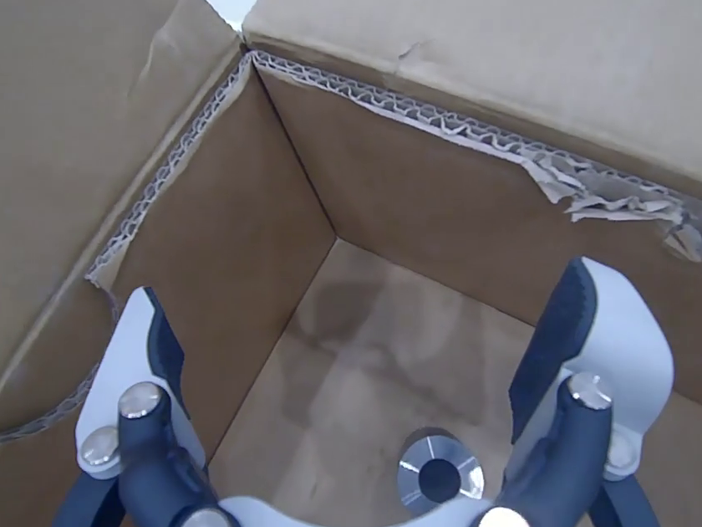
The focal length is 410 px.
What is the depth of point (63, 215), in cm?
11.1
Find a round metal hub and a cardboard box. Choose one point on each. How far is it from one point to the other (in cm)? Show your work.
Round metal hub: pixel (436, 468), depth ≈ 18.0 cm
Cardboard box: pixel (529, 39), depth ≈ 11.0 cm
Offset across the image ≈ 15.7 cm
Depth offset = 18.0 - 11.0 = 7.0 cm
Distance = sqrt(offset across the image^2 + depth offset^2) = sqrt(15.7^2 + 7.0^2) = 17.2 cm
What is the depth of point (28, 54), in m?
0.098
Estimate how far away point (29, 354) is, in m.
0.113
